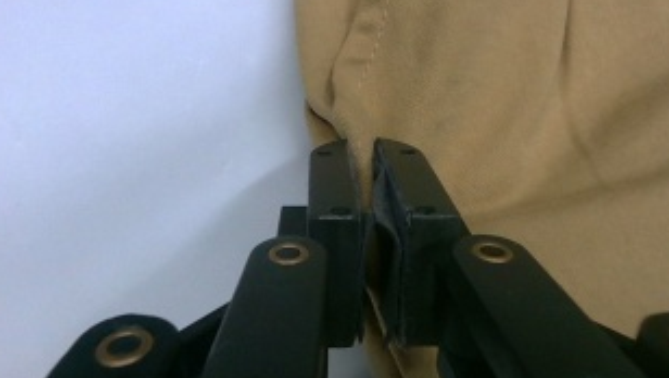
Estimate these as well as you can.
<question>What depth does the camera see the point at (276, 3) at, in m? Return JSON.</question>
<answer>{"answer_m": 0.139}</answer>
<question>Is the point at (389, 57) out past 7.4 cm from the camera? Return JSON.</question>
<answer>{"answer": true}</answer>
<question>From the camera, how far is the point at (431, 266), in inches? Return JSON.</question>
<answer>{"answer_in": 3.2}</answer>
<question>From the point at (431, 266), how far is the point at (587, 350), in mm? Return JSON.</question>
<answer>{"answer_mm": 30}</answer>
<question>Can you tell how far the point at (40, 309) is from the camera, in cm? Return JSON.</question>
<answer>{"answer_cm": 10.6}</answer>
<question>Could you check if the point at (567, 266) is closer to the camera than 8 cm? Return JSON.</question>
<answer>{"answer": false}</answer>
